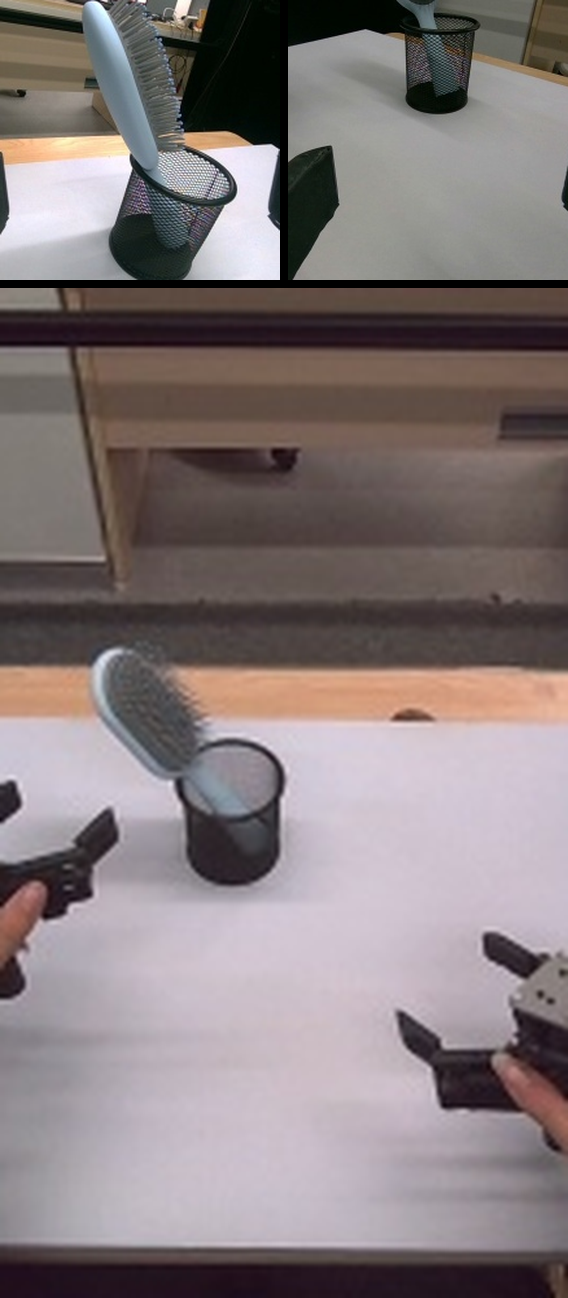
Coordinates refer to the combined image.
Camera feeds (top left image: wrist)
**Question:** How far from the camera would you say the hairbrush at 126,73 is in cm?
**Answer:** 15.4 centimeters

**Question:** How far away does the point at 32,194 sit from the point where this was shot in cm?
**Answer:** 29.5 centimeters

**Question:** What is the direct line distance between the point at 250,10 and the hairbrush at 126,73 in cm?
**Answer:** 140.0 centimeters

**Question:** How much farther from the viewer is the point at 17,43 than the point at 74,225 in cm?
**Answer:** 91.5 centimeters

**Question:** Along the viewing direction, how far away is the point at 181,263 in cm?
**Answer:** 24.3 centimeters

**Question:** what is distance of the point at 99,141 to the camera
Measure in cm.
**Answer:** 47.8 centimeters

